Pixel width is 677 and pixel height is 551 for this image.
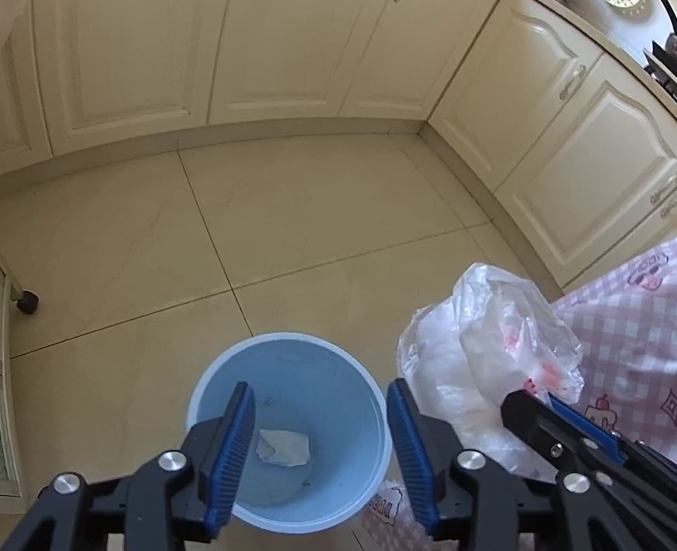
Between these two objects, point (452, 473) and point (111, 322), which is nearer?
point (452, 473)

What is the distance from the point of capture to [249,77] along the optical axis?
83.9 cm

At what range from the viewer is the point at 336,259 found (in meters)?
0.90

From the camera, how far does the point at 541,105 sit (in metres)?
0.94

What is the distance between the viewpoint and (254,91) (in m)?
0.89

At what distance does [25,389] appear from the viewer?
18.80 inches

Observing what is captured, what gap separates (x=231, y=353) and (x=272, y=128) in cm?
82.8

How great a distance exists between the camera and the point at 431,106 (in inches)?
50.73

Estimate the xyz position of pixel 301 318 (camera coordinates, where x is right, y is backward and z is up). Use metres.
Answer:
(-0.079, -0.781, -0.092)

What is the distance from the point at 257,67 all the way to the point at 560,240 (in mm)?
1029

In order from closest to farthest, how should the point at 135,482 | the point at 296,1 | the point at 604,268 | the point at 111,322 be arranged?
1. the point at 135,482
2. the point at 111,322
3. the point at 296,1
4. the point at 604,268

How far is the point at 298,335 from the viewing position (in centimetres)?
45.9

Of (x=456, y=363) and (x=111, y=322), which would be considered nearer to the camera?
(x=456, y=363)

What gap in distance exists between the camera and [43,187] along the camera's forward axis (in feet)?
2.33

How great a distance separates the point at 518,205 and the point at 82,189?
4.322 ft

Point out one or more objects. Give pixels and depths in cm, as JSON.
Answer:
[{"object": "round light-blue plastic bin", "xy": [364, 377], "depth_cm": 45.1}]

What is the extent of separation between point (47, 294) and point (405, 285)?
0.85m

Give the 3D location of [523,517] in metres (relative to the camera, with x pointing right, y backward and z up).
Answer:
(0.041, -0.059, -0.051)
